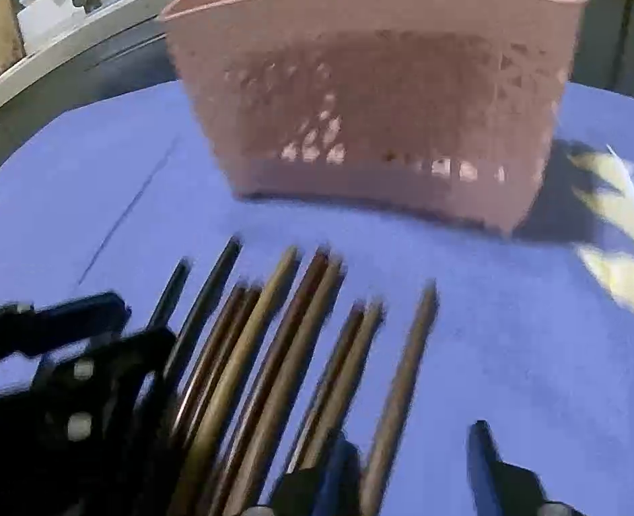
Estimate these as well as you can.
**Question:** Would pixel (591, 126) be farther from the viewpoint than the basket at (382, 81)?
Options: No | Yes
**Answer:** Yes

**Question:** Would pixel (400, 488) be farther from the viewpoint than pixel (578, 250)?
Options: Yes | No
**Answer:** No

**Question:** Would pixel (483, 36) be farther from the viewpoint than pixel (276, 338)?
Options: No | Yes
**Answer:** No

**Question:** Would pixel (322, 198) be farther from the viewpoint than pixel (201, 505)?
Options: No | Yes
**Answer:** Yes

